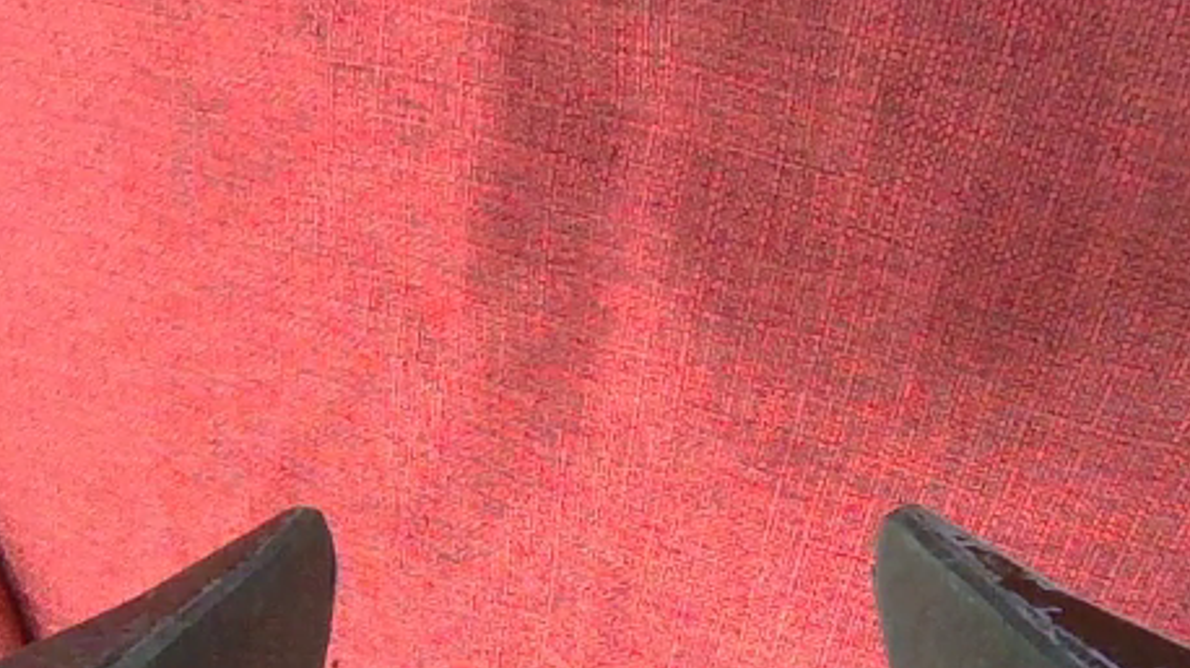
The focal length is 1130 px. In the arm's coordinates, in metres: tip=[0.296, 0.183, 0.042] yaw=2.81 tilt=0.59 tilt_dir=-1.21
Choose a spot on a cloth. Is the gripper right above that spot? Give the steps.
Cloth: at (617, 165)
Where the gripper would land: (698, 413)
Offset right in the picture ≈ -0.014 m
Offset up in the picture ≈ 0.038 m
Picture right, in the arm's axes = (cos(yaw), sin(yaw)) = (cos(2.81), sin(2.81)) = (-0.946, 0.326)
Picture up, in the arm's axes = (-sin(yaw), cos(yaw)) = (-0.326, -0.946)
Move = offset right × picture right + offset up × picture up = -0.014 × (-0.946, 0.326) + 0.038 × (-0.326, -0.946) = (0.001, -0.041) m
Target = tip + move = (0.296, 0.183) + (0.001, -0.041) = (0.297, 0.142) m
Length of the move = √(0.001² + (-0.041)²) = 0.041 m
Lined up (within 0.02 m)? 0.041 ≥ 0.02, so no
